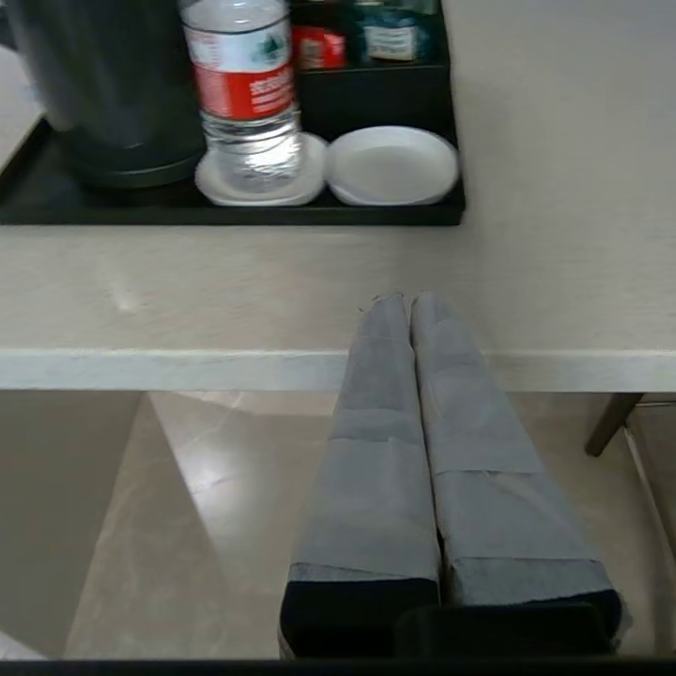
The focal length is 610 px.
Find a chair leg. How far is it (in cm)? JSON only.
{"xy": [622, 405], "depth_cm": 106.5}
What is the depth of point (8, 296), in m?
0.399
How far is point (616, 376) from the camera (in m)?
0.366
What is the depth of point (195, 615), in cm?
107.7
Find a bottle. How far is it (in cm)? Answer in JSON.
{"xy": [238, 29], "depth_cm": 36.1}
